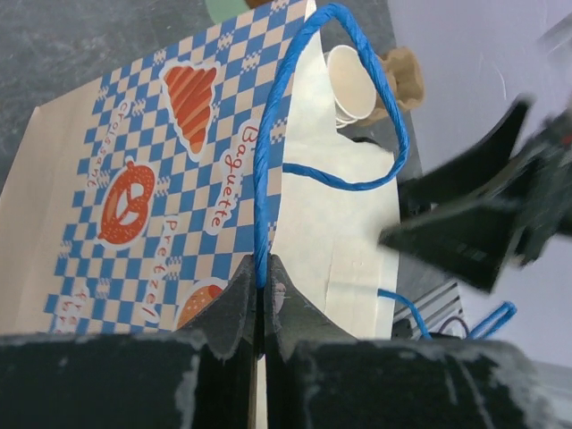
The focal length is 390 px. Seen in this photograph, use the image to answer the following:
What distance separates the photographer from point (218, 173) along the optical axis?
0.175 m

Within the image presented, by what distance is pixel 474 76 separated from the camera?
752mm

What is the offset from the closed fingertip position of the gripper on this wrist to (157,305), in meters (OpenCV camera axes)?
(-0.049, 0.023, 0.025)

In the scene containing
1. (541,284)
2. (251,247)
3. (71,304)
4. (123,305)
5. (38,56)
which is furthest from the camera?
(541,284)

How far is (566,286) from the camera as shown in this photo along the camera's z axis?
28.19 inches

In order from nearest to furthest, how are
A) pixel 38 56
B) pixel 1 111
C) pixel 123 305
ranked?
pixel 123 305, pixel 1 111, pixel 38 56

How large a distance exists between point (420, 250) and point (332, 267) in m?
0.062

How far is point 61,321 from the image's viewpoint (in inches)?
8.21

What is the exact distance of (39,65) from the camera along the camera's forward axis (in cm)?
36.6

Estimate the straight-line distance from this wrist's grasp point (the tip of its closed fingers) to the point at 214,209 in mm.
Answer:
37

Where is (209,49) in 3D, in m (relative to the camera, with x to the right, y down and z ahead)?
(-0.040, -0.087, 0.200)

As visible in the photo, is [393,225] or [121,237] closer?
[121,237]

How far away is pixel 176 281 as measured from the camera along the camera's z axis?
17.1cm

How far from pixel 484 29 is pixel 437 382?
85.3 centimetres

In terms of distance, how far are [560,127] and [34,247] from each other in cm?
32.8

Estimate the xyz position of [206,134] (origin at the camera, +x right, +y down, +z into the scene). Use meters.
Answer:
(-0.039, -0.039, 0.185)

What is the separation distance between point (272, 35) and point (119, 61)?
12.47 inches

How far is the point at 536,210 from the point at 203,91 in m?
0.193

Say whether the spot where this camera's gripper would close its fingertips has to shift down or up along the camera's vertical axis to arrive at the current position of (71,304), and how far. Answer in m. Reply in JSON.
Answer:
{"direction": "down", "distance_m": 0.031}

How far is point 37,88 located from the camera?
36.4 centimetres

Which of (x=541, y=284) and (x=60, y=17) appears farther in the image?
(x=541, y=284)

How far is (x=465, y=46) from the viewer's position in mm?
753

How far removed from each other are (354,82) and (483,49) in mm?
420

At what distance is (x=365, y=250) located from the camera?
0.933 ft

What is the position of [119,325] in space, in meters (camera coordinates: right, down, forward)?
(-0.082, 0.054, 0.184)

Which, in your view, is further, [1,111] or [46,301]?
[1,111]

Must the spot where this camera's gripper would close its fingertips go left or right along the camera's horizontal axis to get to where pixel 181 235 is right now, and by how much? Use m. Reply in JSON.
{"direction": "left", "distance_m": 0.039}
